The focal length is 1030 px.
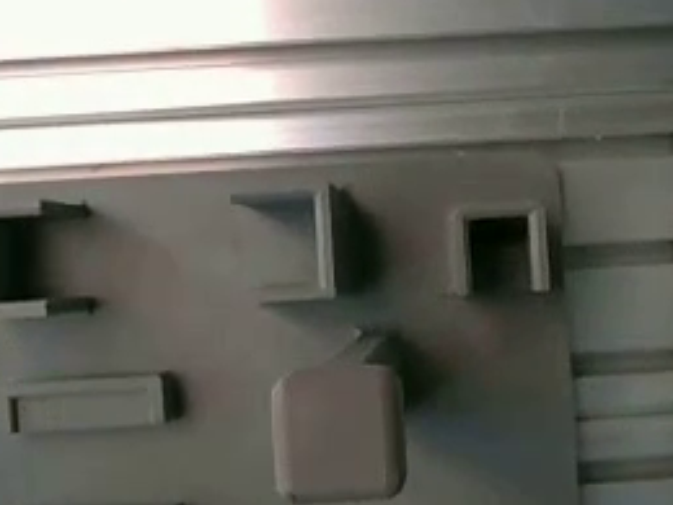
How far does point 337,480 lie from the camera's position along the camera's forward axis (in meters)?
0.23

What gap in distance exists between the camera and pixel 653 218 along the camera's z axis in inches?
14.44

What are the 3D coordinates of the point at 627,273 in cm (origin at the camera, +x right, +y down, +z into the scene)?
(10.7, 0.8, 36.8)

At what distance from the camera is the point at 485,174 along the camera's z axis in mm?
369

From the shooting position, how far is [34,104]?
15.51 inches

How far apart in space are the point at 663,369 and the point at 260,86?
181 mm

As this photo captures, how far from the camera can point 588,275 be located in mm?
370

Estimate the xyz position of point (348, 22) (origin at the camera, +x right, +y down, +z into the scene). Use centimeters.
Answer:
(0.5, -8.5, 38.0)

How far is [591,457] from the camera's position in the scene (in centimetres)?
36.9

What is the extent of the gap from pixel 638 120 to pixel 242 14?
0.494ft

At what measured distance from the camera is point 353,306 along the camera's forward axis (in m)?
0.37

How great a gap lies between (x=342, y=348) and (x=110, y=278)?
8.8 cm

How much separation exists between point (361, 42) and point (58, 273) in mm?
138

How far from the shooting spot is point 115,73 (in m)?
0.39

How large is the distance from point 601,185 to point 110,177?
17.9 centimetres

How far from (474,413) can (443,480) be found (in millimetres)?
27

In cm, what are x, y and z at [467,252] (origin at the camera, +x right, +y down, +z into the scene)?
(4.3, 0.0, 33.3)

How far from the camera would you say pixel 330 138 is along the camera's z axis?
38.1 cm
